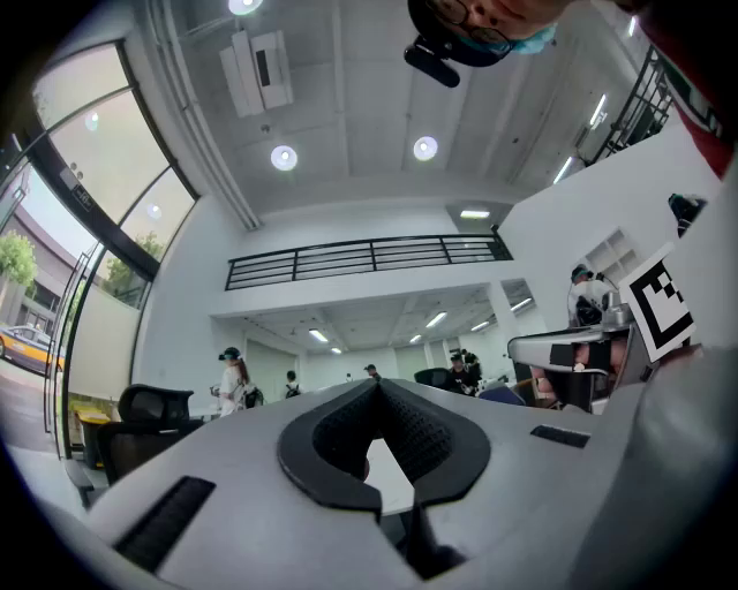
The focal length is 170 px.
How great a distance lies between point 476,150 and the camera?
12.809 ft

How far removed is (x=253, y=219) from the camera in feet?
11.311

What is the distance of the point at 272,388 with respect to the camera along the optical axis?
13.814ft

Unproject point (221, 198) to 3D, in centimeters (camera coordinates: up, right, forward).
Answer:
(200.2, -318.7, 268.9)

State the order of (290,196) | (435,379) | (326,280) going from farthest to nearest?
(290,196)
(326,280)
(435,379)

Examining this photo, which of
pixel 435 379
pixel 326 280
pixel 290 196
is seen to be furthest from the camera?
pixel 290 196

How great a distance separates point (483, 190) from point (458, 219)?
1.362m

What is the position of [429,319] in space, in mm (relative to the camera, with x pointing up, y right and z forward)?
(-798, 1709, 5198)

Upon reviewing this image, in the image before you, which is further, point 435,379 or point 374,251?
point 374,251

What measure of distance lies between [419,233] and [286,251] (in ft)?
9.255

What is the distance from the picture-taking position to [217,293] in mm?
2615

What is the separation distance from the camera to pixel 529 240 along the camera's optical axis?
2.702m

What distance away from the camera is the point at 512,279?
2.909 meters

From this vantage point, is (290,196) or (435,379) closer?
(435,379)

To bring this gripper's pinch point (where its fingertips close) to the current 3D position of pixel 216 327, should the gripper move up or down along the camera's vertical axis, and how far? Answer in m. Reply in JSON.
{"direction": "down", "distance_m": 0.578}

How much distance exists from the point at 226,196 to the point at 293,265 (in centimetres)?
224.3

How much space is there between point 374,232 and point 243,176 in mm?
3670

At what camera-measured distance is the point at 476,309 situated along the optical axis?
16.357ft

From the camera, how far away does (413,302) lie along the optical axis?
350.7 centimetres

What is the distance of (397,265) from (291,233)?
249.2cm

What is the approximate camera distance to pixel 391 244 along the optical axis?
11.258ft

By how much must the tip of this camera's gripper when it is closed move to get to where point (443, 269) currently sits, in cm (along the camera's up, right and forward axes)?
(49.0, 120.4, 280.3)

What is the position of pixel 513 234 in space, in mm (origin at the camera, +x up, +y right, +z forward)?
(1300, 3040, 3094)

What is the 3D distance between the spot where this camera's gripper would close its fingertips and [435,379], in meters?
1.135

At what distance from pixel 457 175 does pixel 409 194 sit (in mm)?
2117

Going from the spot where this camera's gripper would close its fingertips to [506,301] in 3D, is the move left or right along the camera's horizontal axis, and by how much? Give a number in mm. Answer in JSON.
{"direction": "right", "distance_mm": 2379}

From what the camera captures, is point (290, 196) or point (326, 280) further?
point (290, 196)
